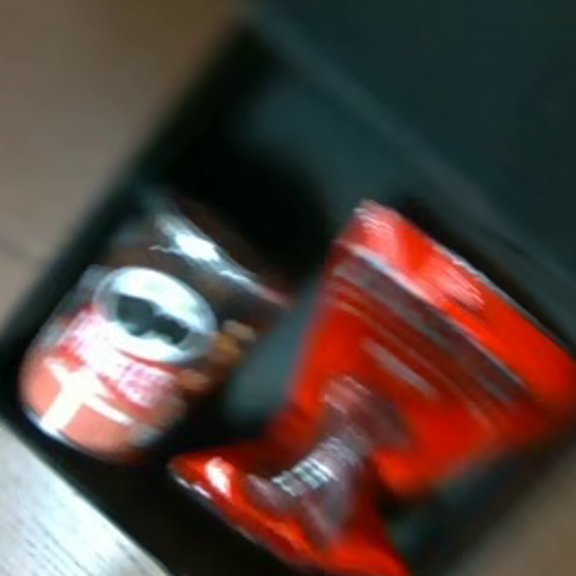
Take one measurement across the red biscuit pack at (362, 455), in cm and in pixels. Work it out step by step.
True size ≈ 14.4 cm
Opposite edges: (288, 559), (488, 282)
Size in the image = √((488 - 288)² + (559 - 282)²) = 342 px
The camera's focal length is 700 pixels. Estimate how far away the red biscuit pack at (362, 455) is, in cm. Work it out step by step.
Distance from the camera = focal length · true size / size in the image = 700 · 14.4 / 342 = 29.5 cm
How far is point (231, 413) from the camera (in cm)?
33.9
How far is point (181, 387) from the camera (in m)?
0.288
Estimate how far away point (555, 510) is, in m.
0.324
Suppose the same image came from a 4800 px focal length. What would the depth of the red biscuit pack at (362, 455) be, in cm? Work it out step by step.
Distance from the camera = focal length · true size / size in the image = 4800 · 14.4 / 342 = 202.1 cm
